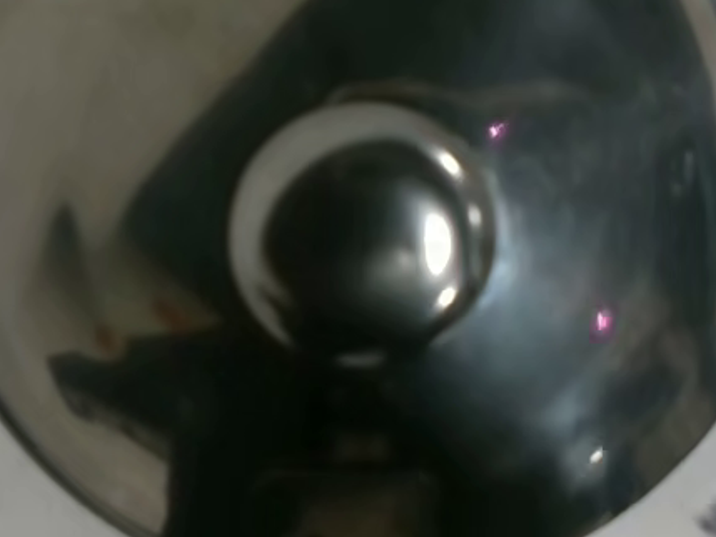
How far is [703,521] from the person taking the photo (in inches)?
9.84

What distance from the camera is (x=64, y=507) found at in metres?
0.26

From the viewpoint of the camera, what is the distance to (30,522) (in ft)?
0.85

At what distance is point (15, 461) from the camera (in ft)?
0.85

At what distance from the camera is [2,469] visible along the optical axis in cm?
26.0

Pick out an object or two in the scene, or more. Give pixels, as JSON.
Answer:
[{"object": "lid knob", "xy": [364, 234]}]

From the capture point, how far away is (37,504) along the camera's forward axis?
0.26 metres
